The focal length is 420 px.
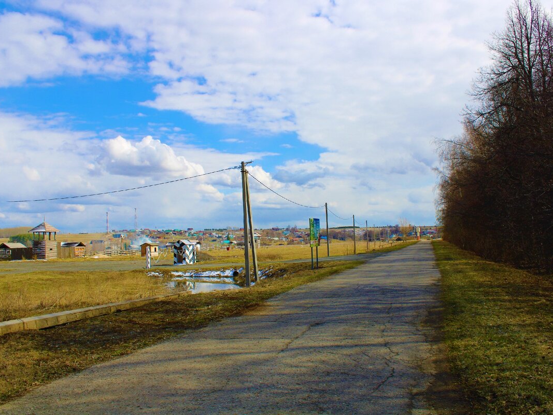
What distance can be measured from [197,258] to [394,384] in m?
52.7

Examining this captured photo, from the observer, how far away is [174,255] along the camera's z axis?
48577 millimetres

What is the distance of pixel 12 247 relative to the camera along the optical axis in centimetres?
6674

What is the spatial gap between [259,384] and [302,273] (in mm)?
18019

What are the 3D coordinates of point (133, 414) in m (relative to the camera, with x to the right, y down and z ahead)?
(-1.38, 2.00, 4.12)

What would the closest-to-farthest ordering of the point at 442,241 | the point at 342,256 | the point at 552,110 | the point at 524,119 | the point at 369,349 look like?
the point at 369,349 < the point at 552,110 < the point at 524,119 < the point at 342,256 < the point at 442,241

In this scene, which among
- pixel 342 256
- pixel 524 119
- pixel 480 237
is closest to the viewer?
pixel 524 119

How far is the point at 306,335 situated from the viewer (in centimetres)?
729

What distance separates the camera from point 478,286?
12.8 m

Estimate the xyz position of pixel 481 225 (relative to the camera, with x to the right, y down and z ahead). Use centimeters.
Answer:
(1257, 110, 2593)

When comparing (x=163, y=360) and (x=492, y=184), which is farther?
(x=492, y=184)

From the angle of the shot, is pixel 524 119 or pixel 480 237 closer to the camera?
pixel 524 119

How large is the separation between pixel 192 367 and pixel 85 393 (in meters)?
1.33

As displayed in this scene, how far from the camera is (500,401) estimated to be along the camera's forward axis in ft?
13.6

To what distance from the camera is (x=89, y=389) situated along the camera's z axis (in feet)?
16.1

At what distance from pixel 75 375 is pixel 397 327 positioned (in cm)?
533

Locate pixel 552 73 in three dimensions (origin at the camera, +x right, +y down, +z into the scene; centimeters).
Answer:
(836, -404, 1276)

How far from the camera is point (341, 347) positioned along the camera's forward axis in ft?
21.2

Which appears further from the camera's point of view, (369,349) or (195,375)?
(369,349)

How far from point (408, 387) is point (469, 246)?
36223mm

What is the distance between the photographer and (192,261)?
49.3 metres

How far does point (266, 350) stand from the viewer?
20.9ft

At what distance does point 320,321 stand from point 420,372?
11.2 ft
